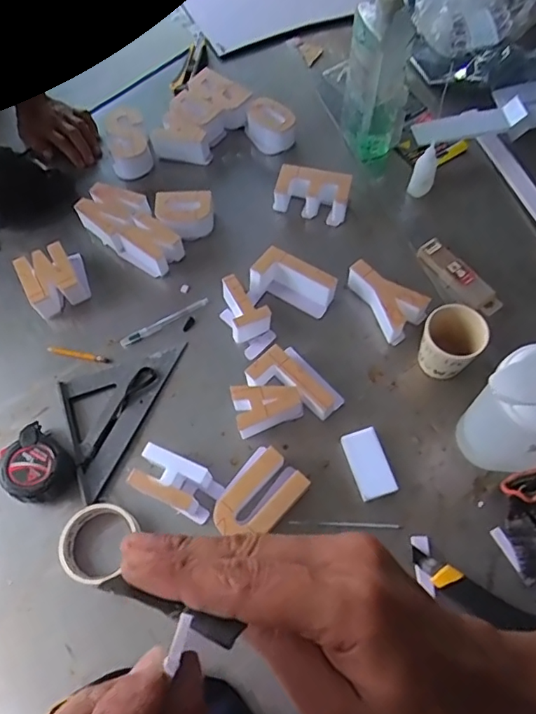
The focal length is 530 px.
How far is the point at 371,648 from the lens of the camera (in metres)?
0.182

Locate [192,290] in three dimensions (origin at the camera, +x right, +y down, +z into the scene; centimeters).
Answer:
(-11.4, -10.0, 79.7)

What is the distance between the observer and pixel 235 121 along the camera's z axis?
0.940 m

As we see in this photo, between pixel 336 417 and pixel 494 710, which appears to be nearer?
pixel 494 710

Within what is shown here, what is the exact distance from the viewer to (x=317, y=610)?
0.182 metres

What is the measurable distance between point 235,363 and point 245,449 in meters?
0.128

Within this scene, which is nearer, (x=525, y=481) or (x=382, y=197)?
(x=525, y=481)

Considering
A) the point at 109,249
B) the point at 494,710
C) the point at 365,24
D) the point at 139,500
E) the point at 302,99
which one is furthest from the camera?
the point at 302,99

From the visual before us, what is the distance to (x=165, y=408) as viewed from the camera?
0.718 m

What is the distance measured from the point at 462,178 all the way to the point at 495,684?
83.0 cm

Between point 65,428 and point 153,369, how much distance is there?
0.458ft

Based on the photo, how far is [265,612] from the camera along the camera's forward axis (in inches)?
7.20

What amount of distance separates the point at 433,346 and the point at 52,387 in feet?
1.682

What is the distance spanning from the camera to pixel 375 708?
18.3 centimetres

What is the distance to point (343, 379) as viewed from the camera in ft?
2.386

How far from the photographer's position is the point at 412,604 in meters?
0.202

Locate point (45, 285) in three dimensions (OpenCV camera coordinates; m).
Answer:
(-0.316, -0.101, 0.757)

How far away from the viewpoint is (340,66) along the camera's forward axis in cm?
100.6

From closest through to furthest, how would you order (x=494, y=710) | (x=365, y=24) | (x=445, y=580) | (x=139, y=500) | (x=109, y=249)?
(x=494, y=710)
(x=445, y=580)
(x=139, y=500)
(x=365, y=24)
(x=109, y=249)

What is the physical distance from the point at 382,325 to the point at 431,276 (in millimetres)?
128

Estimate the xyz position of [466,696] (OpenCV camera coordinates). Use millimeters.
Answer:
(78, 135, 207)

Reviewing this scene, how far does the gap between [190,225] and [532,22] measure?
0.857m

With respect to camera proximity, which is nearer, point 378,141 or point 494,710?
point 494,710
